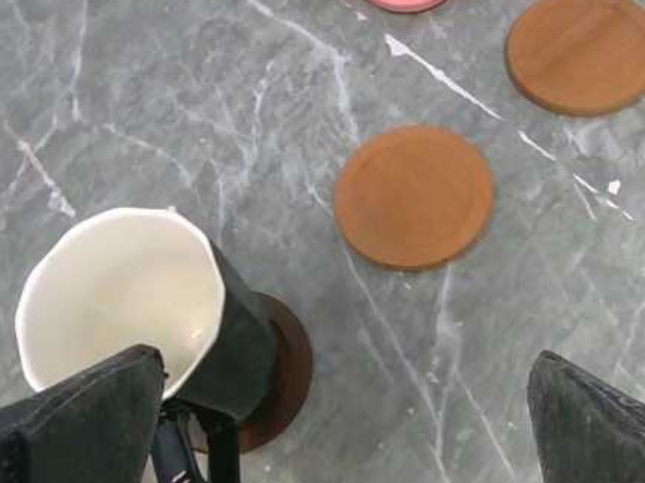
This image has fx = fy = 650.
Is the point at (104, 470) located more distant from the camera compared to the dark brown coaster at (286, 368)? no
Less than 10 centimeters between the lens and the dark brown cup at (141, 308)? no
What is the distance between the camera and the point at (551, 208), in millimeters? around 348 millimeters
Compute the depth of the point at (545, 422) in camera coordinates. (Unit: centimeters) around 12.9 centimeters
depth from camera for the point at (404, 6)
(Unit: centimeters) around 41.9 centimeters
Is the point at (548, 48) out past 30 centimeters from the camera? yes
